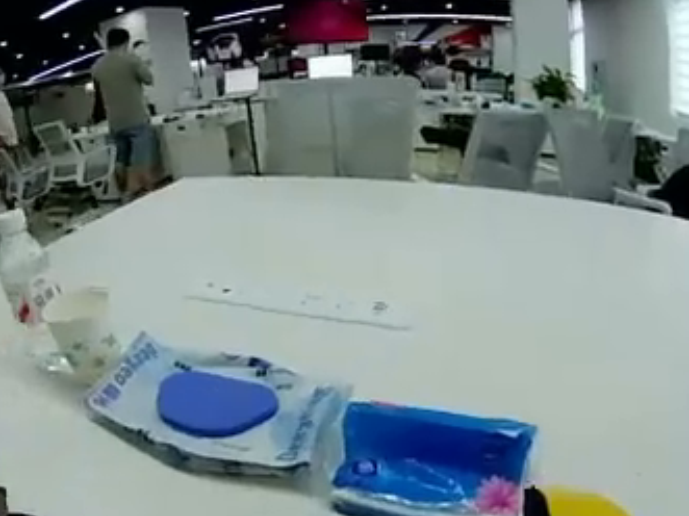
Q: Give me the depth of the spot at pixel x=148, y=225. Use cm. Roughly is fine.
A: The spot at pixel x=148, y=225 appears at a camera distance of 82 centimeters.
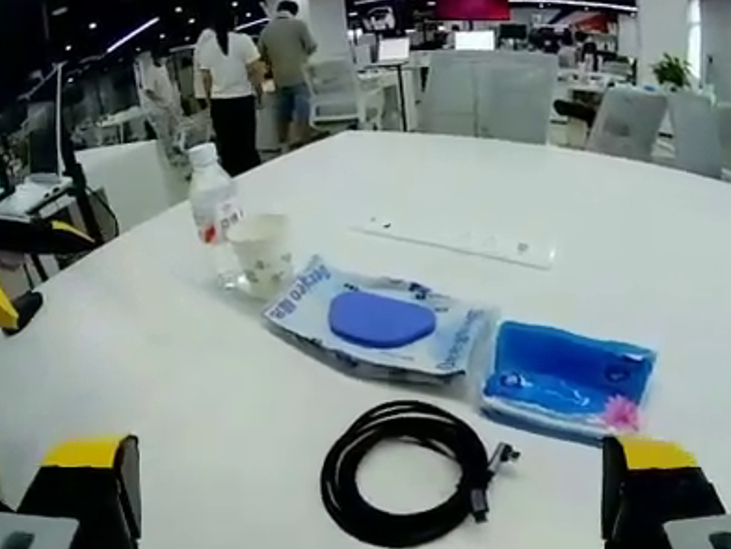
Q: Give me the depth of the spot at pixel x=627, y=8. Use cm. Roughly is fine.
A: The spot at pixel x=627, y=8 appears at a camera distance of 392 centimeters.
